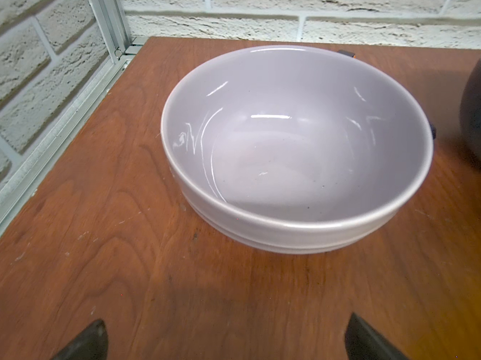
Q1. what is distance of the lilac bowl near x=295, y=148 to the camera
In mm, please.
A1. 204 millimetres

Q2. Checking alignment with the lilac bowl near x=295, y=148: does the arm go left or right?
A2. Right

